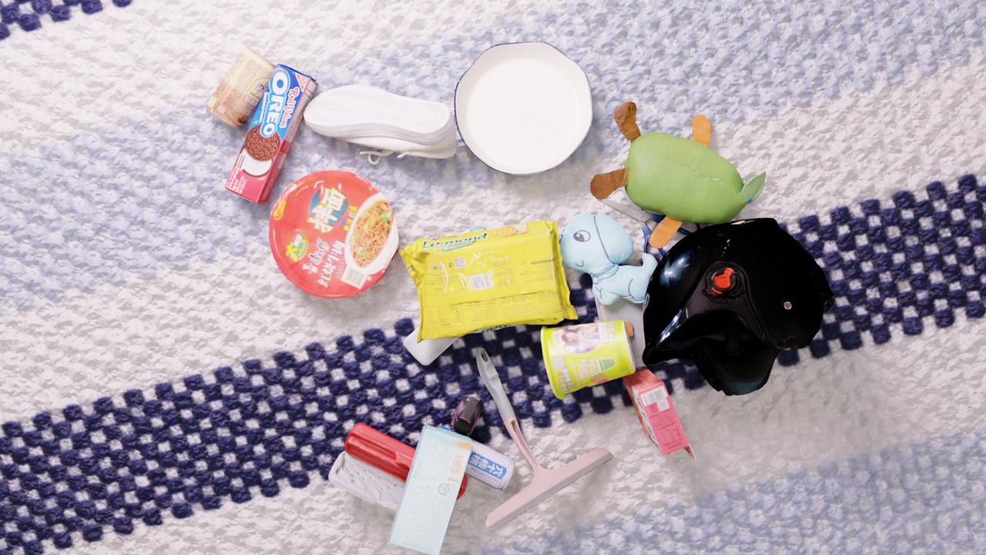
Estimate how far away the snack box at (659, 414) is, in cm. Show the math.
Edges: (638, 369), (673, 453)
Real size parallel to the image plane ≈ 13.7 cm
Size in pixels = √((673 - 638)² + (453 - 369)²) = 91 px
Focal length ≈ 710 px
Depth = focal length × real size / size in pixels = 710 × 13.7 / 91 = 106.9 cm
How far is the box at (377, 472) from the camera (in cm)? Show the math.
Edges: (335, 459), (402, 492)
Real size parallel to the image plane ≈ 11.5 cm
Size in pixels = √((402 - 335)² + (492 - 459)²) = 75 px
Depth = focal length × real size / size in pixels = 710 × 11.5 / 75 = 108.9 cm
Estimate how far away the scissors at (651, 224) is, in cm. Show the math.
Edges: (598, 200), (691, 232)
Real size parallel to the image plane ≈ 15.3 cm
Size in pixels = √((691 - 598)² + (232 - 200)²) = 98 px
Depth = focal length × real size / size in pixels = 710 × 15.3 / 98 = 110.8 cm
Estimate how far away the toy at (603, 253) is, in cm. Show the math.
Edges: (566, 225), (644, 299)
Real size parallel to the image plane ≈ 16.5 cm
Size in pixels = √((644 - 566)² + (299 - 225)²) = 108 px
Depth = focal length × real size / size in pixels = 710 × 16.5 / 108 = 108.5 cm
